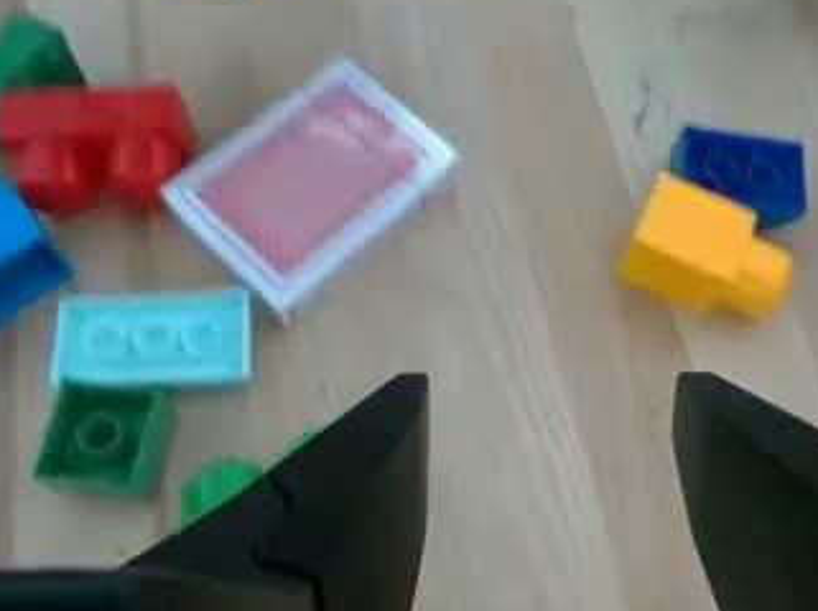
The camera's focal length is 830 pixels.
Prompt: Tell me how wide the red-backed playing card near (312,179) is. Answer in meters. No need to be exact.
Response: roughly 0.09 meters

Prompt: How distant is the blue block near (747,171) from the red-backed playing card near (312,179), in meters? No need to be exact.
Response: Around 0.16 meters, point to point.

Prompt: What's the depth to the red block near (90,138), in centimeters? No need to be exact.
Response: Somewhere near 29 centimeters.

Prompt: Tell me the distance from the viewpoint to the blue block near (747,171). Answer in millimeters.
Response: It's roughly 313 millimeters from the lens.

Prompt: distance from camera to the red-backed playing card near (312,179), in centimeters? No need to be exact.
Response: It's 30 centimeters away.

